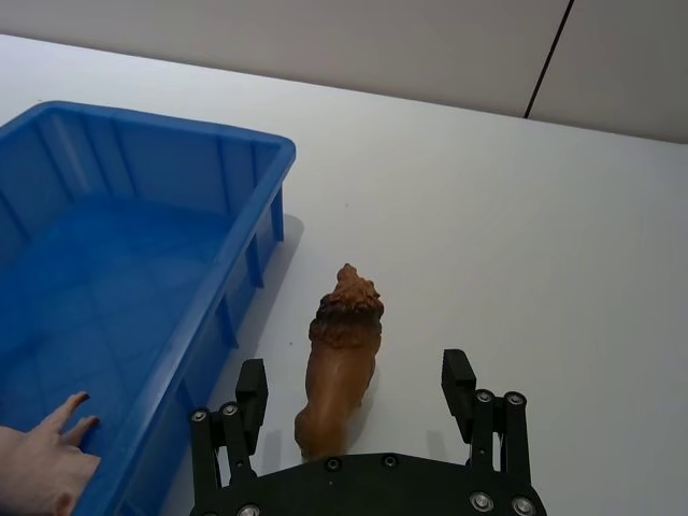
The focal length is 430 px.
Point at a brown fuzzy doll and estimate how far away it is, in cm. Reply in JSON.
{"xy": [341, 360], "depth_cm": 18.6}
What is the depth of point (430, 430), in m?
0.22
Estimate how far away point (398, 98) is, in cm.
50.5
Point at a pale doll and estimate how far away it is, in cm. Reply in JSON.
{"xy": [38, 458], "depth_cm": 16.5}
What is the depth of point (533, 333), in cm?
27.5
